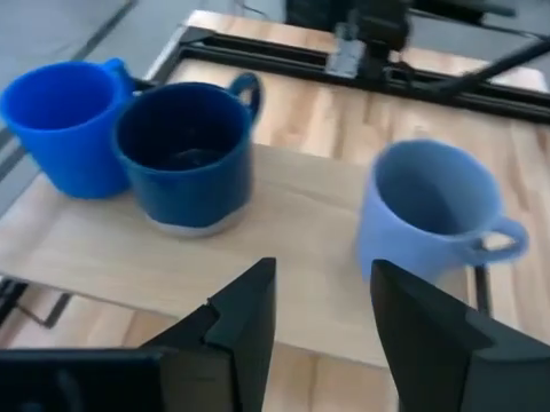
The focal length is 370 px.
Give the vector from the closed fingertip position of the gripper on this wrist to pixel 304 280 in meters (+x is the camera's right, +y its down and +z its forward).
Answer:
(0.009, 0.042, 0.196)

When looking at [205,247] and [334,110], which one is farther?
[334,110]

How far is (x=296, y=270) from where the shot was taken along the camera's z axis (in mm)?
310

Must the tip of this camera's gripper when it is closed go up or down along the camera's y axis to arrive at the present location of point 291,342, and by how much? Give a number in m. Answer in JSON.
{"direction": "down", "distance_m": 0.081}

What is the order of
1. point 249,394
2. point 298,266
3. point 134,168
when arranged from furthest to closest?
point 298,266 → point 134,168 → point 249,394

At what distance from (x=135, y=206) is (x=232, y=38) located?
1.743ft

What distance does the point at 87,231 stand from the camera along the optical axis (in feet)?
1.081

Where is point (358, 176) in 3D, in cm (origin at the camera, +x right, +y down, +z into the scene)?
(8.5, -3.0, 37.3)

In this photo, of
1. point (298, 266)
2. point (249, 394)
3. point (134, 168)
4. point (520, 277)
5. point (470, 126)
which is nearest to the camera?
point (249, 394)

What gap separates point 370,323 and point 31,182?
1.091 ft

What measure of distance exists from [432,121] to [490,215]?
458 mm

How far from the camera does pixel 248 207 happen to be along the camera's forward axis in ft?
1.150

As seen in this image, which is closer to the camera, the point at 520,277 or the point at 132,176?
the point at 132,176

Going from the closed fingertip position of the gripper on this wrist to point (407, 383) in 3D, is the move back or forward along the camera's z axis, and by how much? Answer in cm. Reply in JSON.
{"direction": "back", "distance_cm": 2.9}

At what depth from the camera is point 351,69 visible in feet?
2.238

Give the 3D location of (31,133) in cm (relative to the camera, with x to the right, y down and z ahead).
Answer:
(-17.3, -5.2, 27.1)

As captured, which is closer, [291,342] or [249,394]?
[249,394]

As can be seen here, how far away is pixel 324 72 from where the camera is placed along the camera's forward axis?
2.273 feet

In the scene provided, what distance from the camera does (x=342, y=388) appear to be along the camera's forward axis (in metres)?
0.390

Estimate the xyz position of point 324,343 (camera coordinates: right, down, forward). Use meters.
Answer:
(0.037, 0.103, 0.274)

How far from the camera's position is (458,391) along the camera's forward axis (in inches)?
2.31

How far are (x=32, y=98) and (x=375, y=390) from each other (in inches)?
16.61

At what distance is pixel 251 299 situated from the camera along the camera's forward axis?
7.8 centimetres

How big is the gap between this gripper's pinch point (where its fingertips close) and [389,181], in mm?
204

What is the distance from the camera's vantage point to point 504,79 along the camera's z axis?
0.724 m

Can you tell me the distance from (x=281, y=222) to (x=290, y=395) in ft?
0.622

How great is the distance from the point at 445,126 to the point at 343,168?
0.361m
